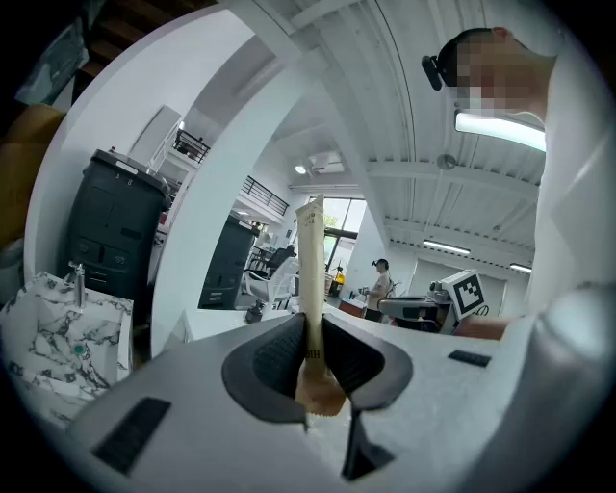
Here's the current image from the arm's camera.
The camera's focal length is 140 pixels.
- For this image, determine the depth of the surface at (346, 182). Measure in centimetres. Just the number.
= 583.0
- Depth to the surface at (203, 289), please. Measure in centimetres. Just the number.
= 84.3
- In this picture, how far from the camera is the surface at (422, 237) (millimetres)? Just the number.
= 3474
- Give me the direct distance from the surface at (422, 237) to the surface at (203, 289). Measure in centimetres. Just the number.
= 467.5
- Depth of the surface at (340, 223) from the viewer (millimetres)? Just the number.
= 6477
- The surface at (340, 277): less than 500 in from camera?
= yes
